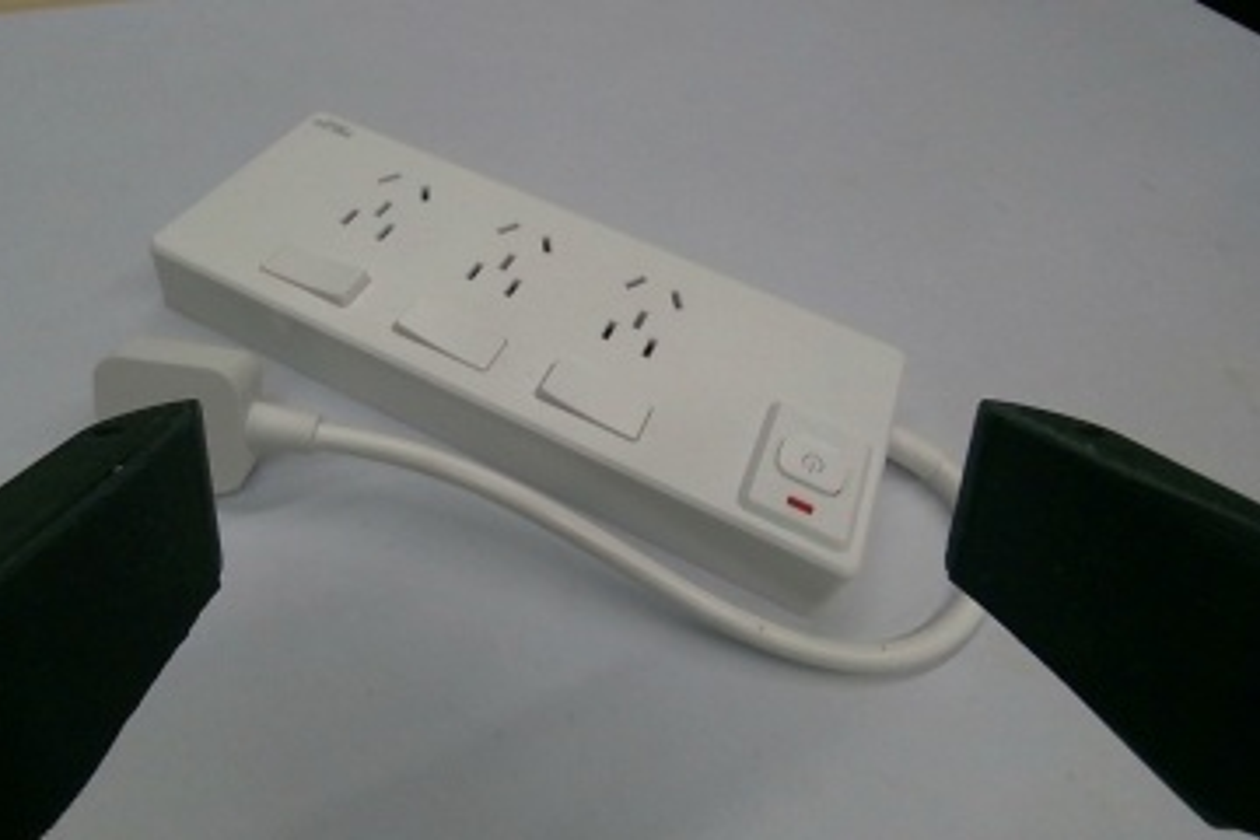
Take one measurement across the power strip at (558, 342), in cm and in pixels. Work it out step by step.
Actual size ≈ 20.9 cm
Edges: (225, 183), (872, 493)
Size in pixels = sqrt((872 - 225)^2 + (493 - 183)^2) = 717 px
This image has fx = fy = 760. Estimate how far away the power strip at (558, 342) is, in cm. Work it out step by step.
Distance from the camera = focal length * actual size / size in pixels = 760 * 20.9 / 717 = 22.2 cm
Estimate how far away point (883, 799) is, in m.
0.174
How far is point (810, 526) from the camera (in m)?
0.185
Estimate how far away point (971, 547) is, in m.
0.090
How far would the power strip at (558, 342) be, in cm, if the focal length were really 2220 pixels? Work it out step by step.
Distance from the camera = focal length * actual size / size in pixels = 2220 * 20.9 / 717 = 64.7 cm
